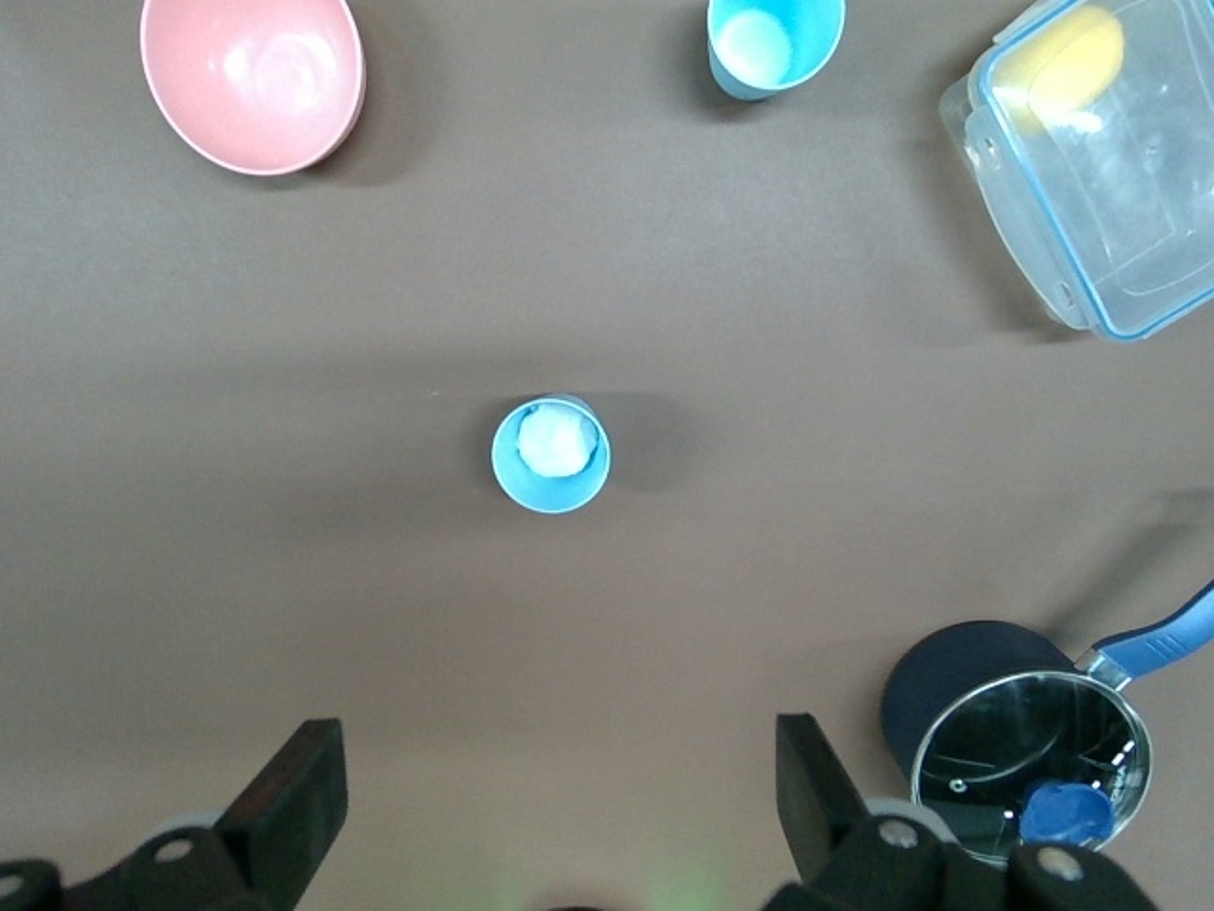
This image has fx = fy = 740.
Input: What's the length of the vector from the small tapered light-blue plastic cup @ (x=545, y=494) to the pink bowl @ (x=258, y=80) (inches)? Roughly is fine. Answer in a sentence.
Output: The small tapered light-blue plastic cup @ (x=545, y=494) and the pink bowl @ (x=258, y=80) are 14 inches apart.
Input: What's the actual width across the small tapered light-blue plastic cup @ (x=545, y=494) (inches)? Roughly is fine. Answer in a sentence.
Output: The width of the small tapered light-blue plastic cup @ (x=545, y=494) is 3 inches.
Input: How far away does the pink bowl @ (x=258, y=80) sit from the point where this was shot (inches)? Roughly is fine. Answer in a sentence.
Output: The camera sees the pink bowl @ (x=258, y=80) at a depth of 19 inches.
